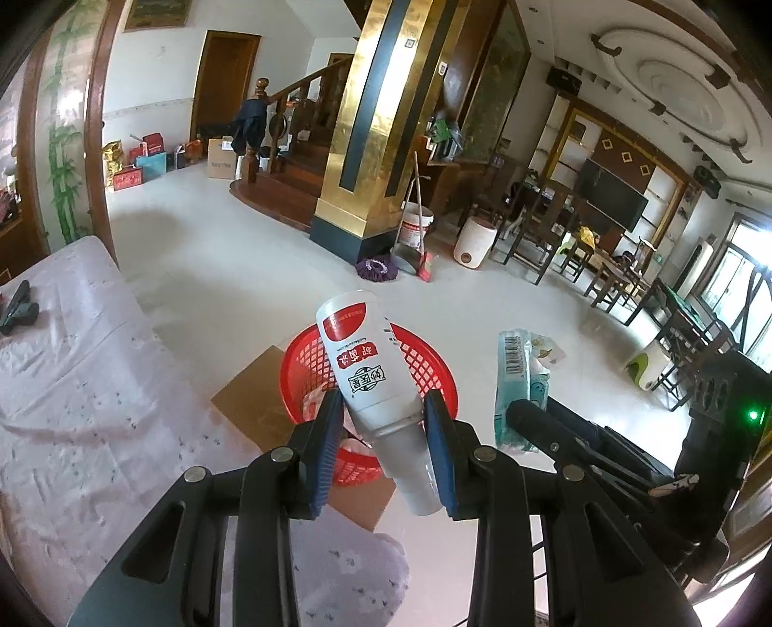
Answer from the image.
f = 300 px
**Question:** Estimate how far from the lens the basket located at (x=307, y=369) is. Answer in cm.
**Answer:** 36.4

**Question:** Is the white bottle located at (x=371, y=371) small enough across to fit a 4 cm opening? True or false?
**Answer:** True.

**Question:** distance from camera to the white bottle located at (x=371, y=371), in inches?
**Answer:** 4.2

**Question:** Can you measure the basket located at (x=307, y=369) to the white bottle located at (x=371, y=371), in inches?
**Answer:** 10.9

